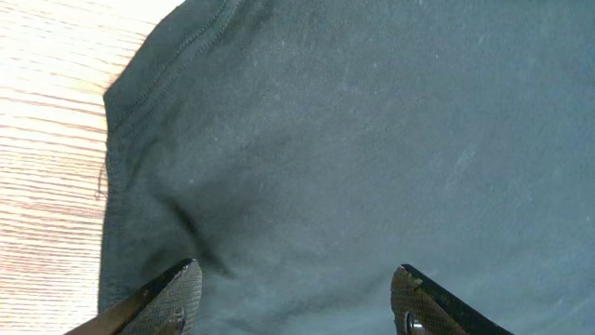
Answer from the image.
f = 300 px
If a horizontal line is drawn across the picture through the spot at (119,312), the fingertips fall above it.
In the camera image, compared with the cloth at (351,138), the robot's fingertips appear lower.
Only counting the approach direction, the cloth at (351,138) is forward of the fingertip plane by 14 centimeters.
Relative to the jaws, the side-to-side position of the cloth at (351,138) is 4 centimeters to the right.
